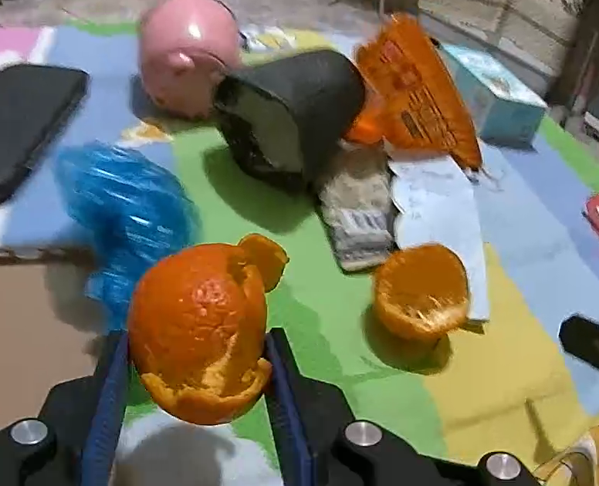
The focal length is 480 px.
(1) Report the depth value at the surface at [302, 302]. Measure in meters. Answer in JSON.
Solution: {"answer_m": 0.227}
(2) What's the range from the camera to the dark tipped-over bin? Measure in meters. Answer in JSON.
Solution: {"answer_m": 0.239}
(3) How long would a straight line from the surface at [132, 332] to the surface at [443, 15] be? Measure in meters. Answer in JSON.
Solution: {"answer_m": 2.382}
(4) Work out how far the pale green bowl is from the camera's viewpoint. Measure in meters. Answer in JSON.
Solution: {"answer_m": null}
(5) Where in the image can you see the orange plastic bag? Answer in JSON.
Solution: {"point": [417, 92]}
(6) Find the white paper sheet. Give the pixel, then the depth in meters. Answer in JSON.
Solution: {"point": [441, 207], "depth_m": 0.271}
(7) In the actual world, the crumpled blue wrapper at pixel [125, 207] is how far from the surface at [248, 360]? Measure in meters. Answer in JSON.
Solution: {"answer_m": 0.095}
